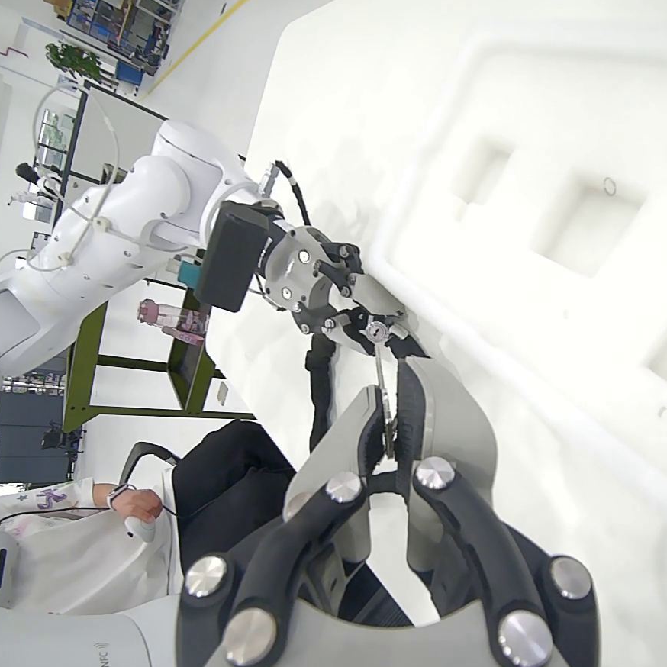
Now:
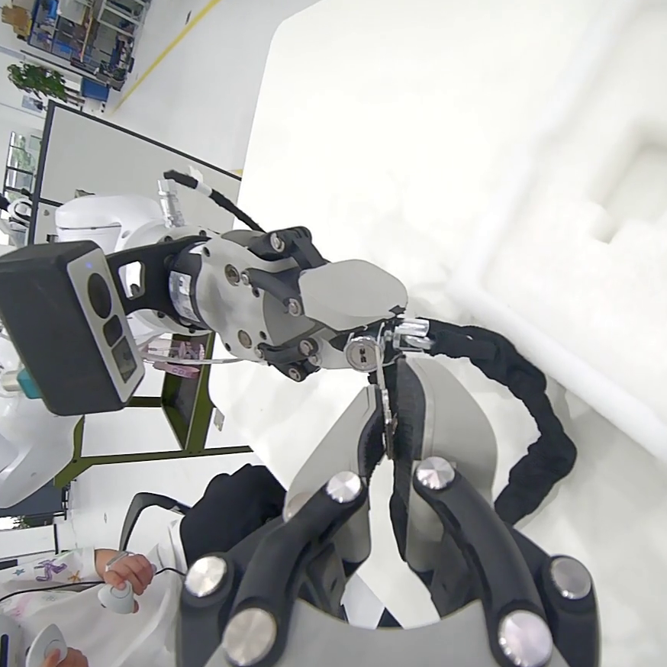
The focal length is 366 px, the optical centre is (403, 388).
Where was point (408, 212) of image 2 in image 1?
[359, 197]
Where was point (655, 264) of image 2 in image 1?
[485, 231]
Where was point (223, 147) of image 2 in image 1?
[242, 132]
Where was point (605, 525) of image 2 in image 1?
hidden
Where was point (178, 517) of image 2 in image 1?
[171, 465]
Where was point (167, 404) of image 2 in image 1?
[172, 370]
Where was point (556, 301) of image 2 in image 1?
[430, 259]
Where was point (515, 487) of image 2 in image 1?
hidden
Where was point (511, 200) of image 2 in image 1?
[408, 186]
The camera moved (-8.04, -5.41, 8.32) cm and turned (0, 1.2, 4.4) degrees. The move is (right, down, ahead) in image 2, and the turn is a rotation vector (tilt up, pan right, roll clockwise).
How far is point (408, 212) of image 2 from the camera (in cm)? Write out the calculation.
In image 1: (359, 197)
Lens distortion: small
With the camera's turn undone = (359, 197) rotated by (0, -1.2, -4.4) degrees = (337, 201)
Parallax in x = 337 - 408 = -71 px
Pixels from centre = 337 - 403 = -66 px
Depth = (focal length * move right - pixels from centre * move ahead) / parallax = (366 * (-8.04) - (-66) * 8.32) / (-71) = (-2942.64 - (-549.12)) / (-71) = -2393.52 / (-71) = 33.7 cm
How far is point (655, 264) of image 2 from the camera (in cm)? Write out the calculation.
In image 1: (485, 231)
Lens distortion: too large to triangulate
Estimated depth ~ 17.2 cm
